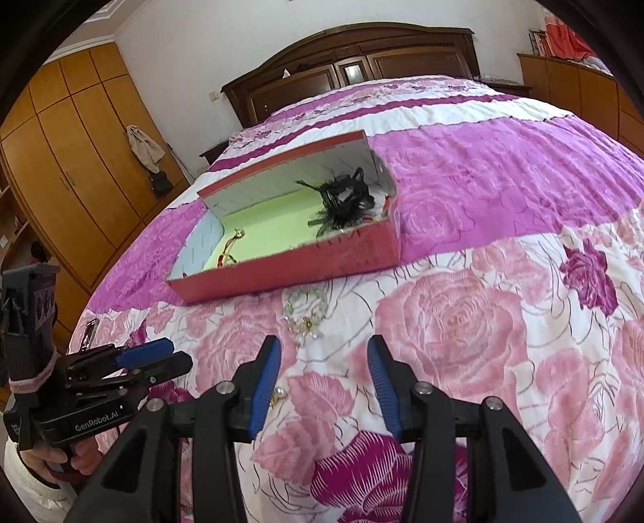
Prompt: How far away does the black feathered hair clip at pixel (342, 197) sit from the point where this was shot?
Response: 10.7 in

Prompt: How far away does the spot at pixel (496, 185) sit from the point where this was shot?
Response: 9.0 in

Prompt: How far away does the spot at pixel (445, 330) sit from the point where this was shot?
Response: 6.1 in

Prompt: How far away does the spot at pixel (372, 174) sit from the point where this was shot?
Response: 12.0 in

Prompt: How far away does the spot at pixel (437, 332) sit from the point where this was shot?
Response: 6.1 in

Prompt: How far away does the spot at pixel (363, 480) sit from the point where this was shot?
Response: 4.1 in

